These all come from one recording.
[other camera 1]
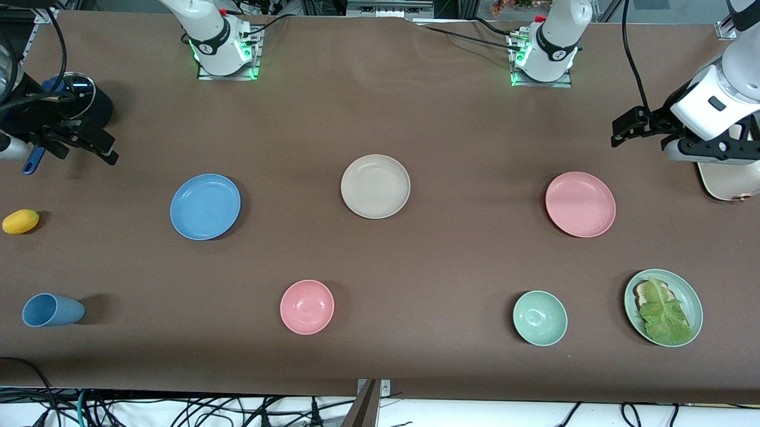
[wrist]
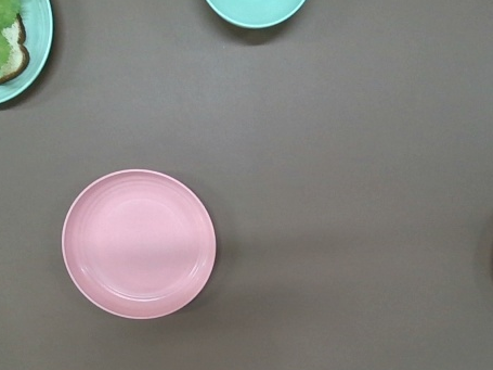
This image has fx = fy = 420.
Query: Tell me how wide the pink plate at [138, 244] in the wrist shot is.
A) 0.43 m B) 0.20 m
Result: B) 0.20 m
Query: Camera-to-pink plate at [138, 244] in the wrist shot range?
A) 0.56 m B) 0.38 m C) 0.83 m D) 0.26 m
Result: A) 0.56 m
